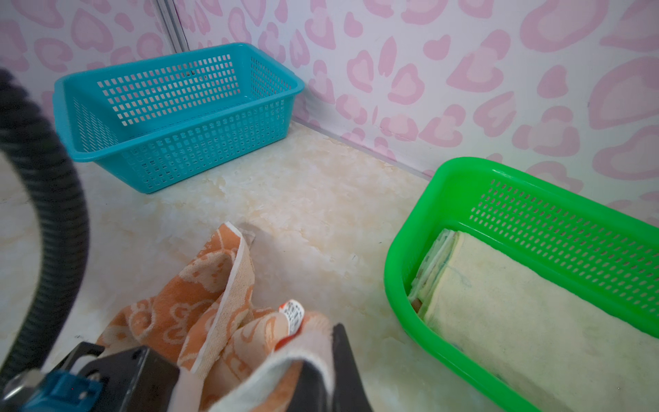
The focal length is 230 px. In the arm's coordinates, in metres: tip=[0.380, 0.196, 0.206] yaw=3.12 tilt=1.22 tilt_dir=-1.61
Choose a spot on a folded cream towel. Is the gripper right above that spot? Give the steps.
Folded cream towel: at (517, 313)
Spot straight below the gripper: (313, 396)
Offset right in the picture: about 0.211 m
Offset up in the picture: about 0.059 m
Picture right, in the arm's axes = (cos(yaw), sin(yaw)) = (cos(3.12), sin(3.12)) = (-1.000, 0.022)
Picture up, in the arm's axes = (-sin(yaw), cos(yaw)) = (-0.022, -1.000)
Move = offset right * picture right + offset up * picture up = 0.211 * (-1.000, 0.022) + 0.059 * (-0.022, -1.000) = (-0.212, -0.054) m
Goal = tip + move = (0.380, 0.196) + (-0.212, -0.054) = (0.168, 0.142) m
Length of the move = sqrt((-0.212)^2 + (-0.054)^2) = 0.219 m
Lined up (within 0.02 m)? 0.219 >= 0.02, so no
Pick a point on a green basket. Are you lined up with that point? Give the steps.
Green basket: at (499, 174)
Spot straight below the gripper: (313, 396)
Offset right in the picture: about 0.242 m
Offset up in the picture: about 0.214 m
Picture right, in the arm's axes = (cos(yaw), sin(yaw)) = (cos(3.12), sin(3.12)) = (-1.000, 0.022)
Picture up, in the arm's axes = (-sin(yaw), cos(yaw)) = (-0.022, -1.000)
Move = offset right * picture right + offset up * picture up = 0.242 * (-1.000, 0.022) + 0.214 * (-0.022, -1.000) = (-0.247, -0.209) m
Goal = tip + move = (0.380, 0.196) + (-0.247, -0.209) = (0.133, -0.013) m
Length of the move = sqrt((-0.247)^2 + (-0.209)^2) = 0.324 m
Lined up (within 0.02 m)? 0.324 >= 0.02, so no
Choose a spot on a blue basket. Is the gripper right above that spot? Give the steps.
Blue basket: at (199, 150)
Spot straight below the gripper: (313, 396)
Offset right in the picture: about -0.197 m
Offset up in the picture: about 0.292 m
Picture right, in the arm's axes = (cos(yaw), sin(yaw)) = (cos(3.12), sin(3.12)) = (-1.000, 0.022)
Picture up, in the arm's axes = (-sin(yaw), cos(yaw)) = (-0.022, -1.000)
Move = offset right * picture right + offset up * picture up = -0.197 * (-1.000, 0.022) + 0.292 * (-0.022, -1.000) = (0.191, -0.296) m
Goal = tip + move = (0.380, 0.196) + (0.191, -0.296) = (0.571, -0.100) m
Length of the move = sqrt(0.191^2 + (-0.296)^2) = 0.352 m
Lined up (within 0.02 m)? 0.352 >= 0.02, so no
